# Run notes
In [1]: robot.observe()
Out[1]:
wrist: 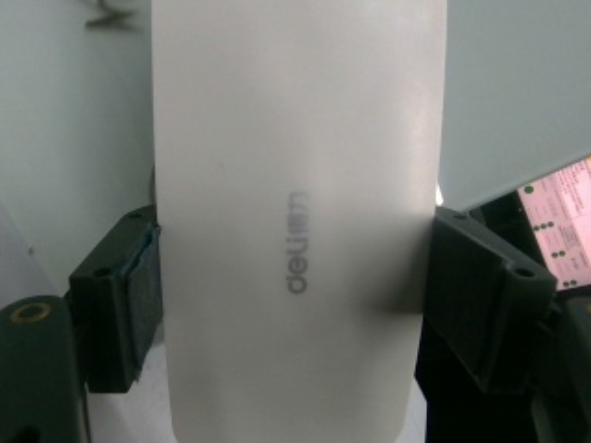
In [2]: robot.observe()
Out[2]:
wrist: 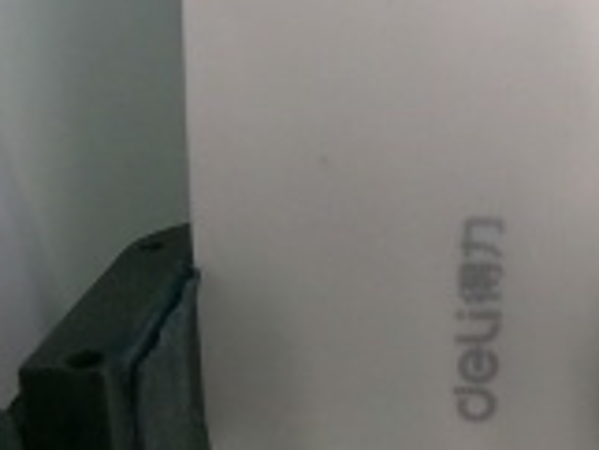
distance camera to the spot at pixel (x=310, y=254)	8.6 centimetres
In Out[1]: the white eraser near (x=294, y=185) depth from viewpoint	8.5 centimetres
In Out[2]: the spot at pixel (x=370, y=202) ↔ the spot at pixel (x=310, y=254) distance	0.8 centimetres
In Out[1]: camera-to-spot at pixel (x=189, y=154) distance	8.3 centimetres
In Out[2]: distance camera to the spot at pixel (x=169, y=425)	7.9 centimetres
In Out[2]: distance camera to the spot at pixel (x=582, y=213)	8.0 centimetres
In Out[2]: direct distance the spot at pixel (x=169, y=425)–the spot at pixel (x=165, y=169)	4.4 centimetres
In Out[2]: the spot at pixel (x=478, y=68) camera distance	7.8 centimetres
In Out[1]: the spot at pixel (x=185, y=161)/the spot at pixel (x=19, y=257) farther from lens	the spot at pixel (x=19, y=257)
